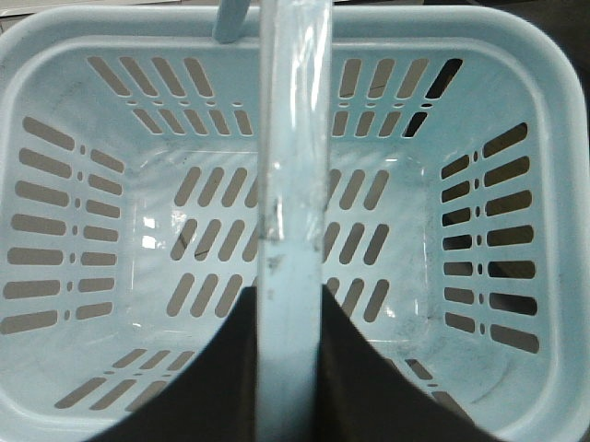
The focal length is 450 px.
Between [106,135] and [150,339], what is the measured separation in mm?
144

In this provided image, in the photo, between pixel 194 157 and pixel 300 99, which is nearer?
pixel 300 99

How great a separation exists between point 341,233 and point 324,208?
0.255 meters

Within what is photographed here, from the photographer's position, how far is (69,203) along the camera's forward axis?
0.270 metres

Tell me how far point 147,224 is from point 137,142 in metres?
0.061

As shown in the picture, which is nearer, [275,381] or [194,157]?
[275,381]

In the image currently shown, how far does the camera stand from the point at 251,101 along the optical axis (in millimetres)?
269

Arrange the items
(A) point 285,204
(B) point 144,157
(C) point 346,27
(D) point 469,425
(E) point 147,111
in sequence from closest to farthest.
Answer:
(D) point 469,425
(A) point 285,204
(C) point 346,27
(E) point 147,111
(B) point 144,157

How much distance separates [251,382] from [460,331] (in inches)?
9.68

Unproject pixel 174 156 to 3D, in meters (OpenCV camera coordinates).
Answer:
(-0.083, -0.035, 0.352)

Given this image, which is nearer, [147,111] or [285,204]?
[285,204]

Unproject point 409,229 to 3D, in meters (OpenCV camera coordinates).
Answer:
(0.094, 0.020, 0.338)

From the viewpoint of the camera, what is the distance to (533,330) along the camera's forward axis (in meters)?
0.219

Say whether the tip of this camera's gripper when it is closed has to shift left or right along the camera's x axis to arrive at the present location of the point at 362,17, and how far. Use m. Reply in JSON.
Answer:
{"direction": "right", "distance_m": 0.035}

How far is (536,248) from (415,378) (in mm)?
102

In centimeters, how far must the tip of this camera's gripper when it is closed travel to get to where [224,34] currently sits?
13.7

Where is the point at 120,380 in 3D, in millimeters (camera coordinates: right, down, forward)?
(-92, 101, 261)

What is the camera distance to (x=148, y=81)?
0.255 m

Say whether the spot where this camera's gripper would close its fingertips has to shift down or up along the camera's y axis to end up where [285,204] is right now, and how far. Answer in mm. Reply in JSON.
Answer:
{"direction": "up", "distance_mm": 30}

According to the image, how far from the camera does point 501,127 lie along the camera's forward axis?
24.8cm

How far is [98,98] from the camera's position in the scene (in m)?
0.263

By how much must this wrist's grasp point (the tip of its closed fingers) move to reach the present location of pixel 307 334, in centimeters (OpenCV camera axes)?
(0.5, -0.4, -3.1)

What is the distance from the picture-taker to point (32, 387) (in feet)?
0.735

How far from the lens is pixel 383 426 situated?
0.201 feet

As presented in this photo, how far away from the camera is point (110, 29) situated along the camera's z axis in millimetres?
216

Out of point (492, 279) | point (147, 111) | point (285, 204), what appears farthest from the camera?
point (147, 111)

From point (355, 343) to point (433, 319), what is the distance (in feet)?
0.845
